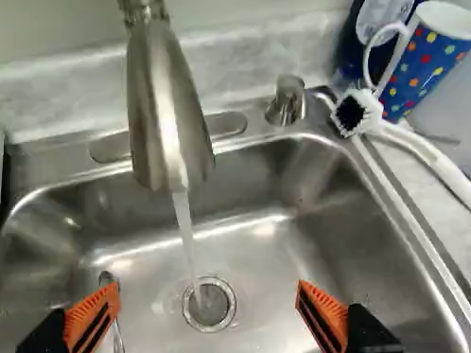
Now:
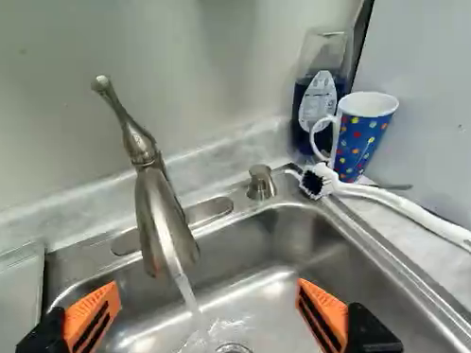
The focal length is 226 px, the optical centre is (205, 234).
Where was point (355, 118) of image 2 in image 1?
[432, 35]
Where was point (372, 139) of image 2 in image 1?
[439, 70]
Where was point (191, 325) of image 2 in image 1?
[177, 252]
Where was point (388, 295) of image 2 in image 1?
[389, 256]
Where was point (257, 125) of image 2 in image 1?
[301, 17]
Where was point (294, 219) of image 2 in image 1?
[312, 157]
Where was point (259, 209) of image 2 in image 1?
[275, 137]
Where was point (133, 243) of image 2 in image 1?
[119, 150]
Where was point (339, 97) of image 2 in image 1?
[416, 2]
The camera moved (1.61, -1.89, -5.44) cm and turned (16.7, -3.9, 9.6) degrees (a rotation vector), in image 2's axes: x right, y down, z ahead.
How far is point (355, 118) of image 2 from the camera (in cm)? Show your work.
In image 1: (432, 35)
Lens distortion: too large to triangulate
Estimated depth ≈ 35.7 cm
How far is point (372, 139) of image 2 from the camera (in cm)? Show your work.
In image 1: (439, 70)
Lens distortion: too large to triangulate
Estimated depth ≈ 37.4 cm
